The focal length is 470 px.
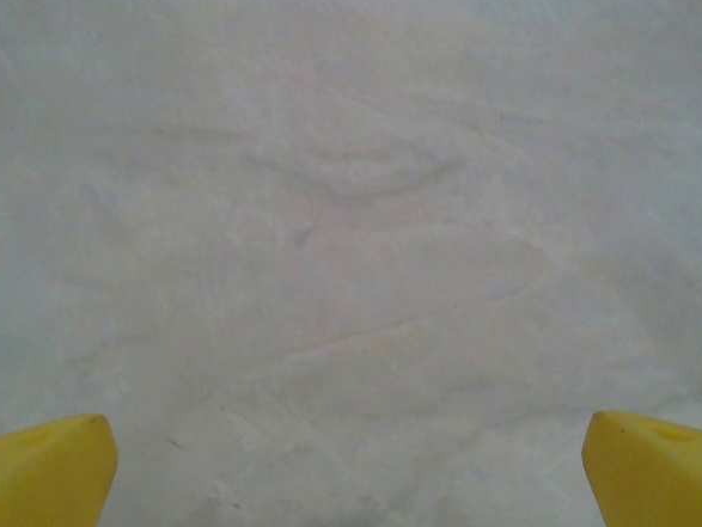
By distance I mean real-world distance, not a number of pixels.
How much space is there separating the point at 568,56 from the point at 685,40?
0.082m

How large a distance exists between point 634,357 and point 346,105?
0.169 meters

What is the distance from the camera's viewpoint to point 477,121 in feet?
0.775

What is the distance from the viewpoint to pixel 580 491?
14.7 cm

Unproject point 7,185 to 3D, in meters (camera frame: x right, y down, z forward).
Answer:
(-0.149, -0.034, 0.199)

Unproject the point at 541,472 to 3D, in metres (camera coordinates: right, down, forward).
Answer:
(0.060, 0.067, 0.149)

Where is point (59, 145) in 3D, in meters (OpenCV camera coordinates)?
(-0.135, -0.055, 0.214)

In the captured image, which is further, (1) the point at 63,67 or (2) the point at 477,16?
(2) the point at 477,16

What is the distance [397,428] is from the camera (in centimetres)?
15.4

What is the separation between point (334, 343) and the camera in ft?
0.554

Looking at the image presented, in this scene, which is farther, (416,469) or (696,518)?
(416,469)

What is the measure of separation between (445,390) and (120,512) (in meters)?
0.108

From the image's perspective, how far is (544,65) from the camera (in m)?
0.265

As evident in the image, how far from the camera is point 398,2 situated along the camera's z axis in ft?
0.956

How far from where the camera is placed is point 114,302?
17.3cm

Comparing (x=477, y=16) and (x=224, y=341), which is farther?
(x=477, y=16)

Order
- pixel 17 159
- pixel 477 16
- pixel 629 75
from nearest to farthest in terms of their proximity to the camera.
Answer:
pixel 17 159 → pixel 629 75 → pixel 477 16

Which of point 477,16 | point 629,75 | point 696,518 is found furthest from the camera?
point 477,16

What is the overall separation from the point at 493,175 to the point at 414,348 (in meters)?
0.096

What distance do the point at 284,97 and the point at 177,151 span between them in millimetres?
61

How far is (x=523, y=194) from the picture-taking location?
21.2 cm

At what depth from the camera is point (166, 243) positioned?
188mm

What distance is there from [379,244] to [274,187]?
2.12 inches
